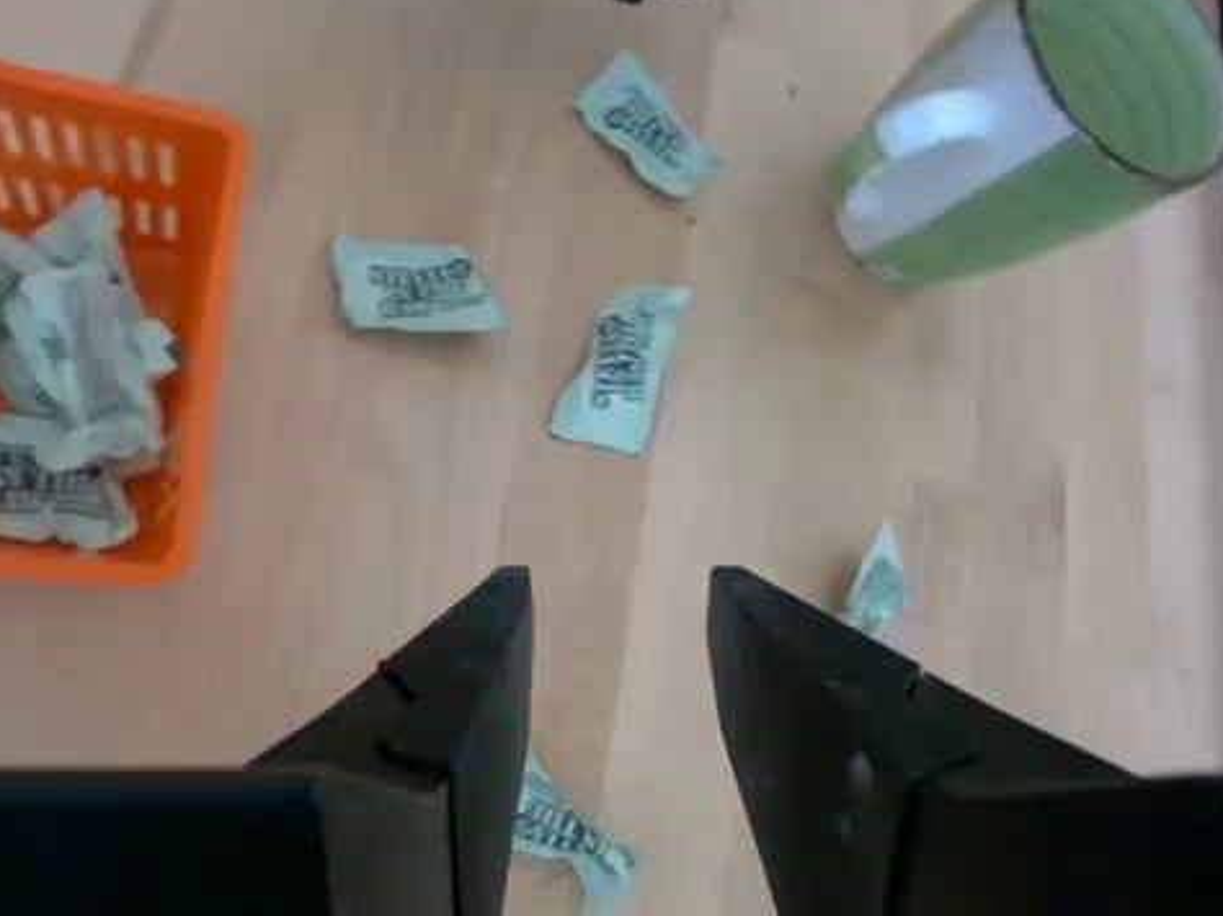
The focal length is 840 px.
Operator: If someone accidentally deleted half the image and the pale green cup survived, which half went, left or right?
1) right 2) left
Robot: 2)
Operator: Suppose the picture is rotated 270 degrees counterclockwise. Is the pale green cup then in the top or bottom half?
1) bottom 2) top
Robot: 1)
